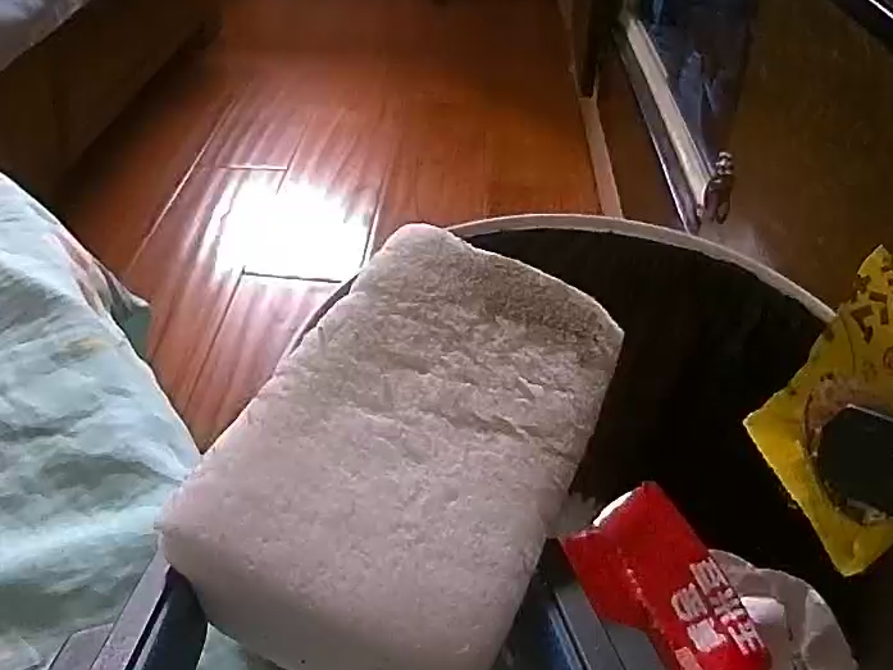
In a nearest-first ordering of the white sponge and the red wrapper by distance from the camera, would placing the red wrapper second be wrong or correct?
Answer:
correct
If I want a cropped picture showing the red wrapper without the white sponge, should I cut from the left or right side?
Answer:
left
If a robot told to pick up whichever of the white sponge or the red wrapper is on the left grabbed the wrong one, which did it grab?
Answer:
the red wrapper
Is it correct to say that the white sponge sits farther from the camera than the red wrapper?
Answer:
no
